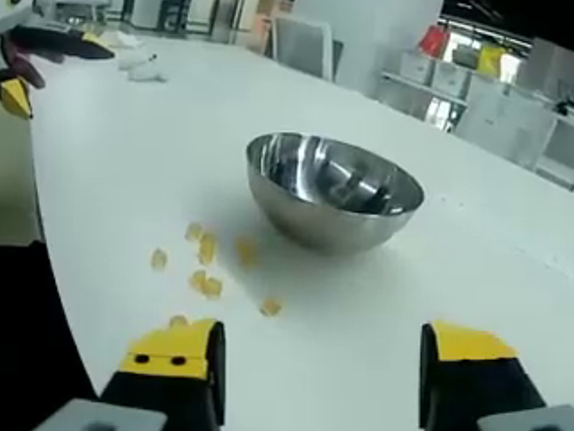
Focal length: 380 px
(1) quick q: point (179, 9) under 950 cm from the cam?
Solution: yes
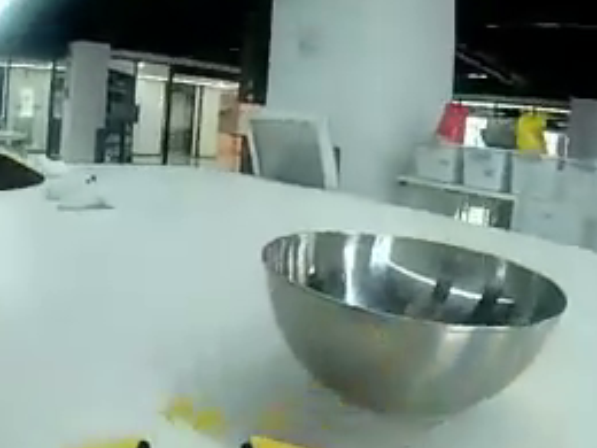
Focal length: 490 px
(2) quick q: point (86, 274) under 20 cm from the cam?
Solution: no
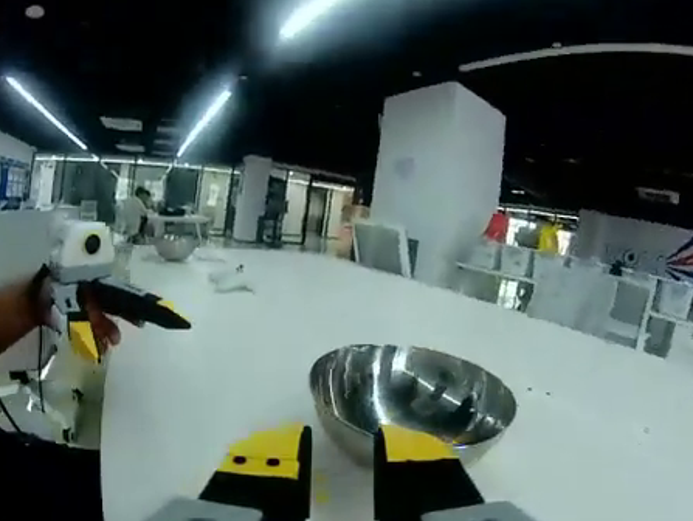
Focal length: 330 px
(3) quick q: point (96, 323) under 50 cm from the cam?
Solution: yes
